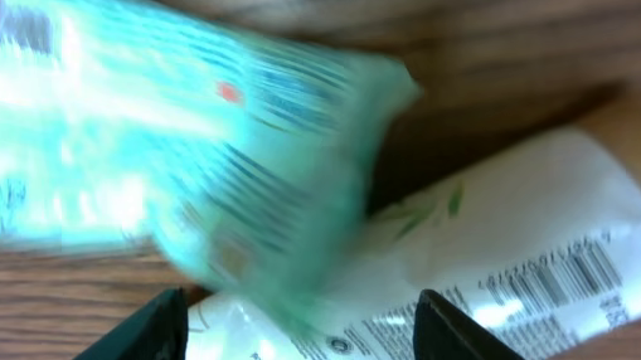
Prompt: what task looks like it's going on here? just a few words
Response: picking up packaged items

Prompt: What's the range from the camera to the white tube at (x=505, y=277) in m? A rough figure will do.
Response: 0.10 metres

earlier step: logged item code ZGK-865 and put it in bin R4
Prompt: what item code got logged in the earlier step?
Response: the logged item code was ZGK-865.

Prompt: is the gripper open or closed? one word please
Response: open

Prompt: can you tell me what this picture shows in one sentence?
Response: a blurry close-up of a shiny teal packet and a white tube-like package with a barcode on a brown wood-look surface, with two dark gripper fingertips at the bottom edge.

